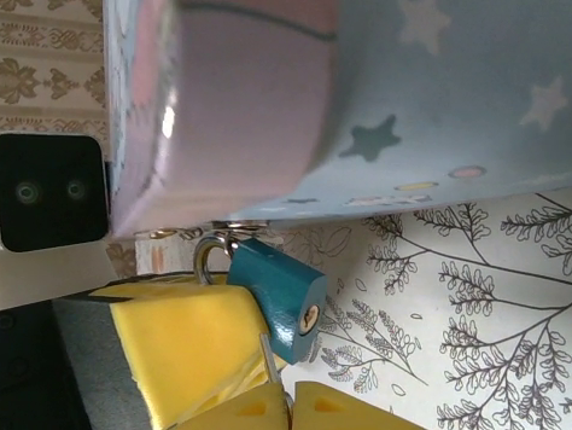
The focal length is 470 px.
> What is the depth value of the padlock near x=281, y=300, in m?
0.113 m.
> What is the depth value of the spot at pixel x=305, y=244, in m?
0.204 m.
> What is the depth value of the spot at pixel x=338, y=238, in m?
0.180 m.
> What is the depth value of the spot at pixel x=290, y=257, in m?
0.116 m.
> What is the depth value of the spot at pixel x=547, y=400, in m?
0.103 m.
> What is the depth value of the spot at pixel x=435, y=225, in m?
0.133 m.
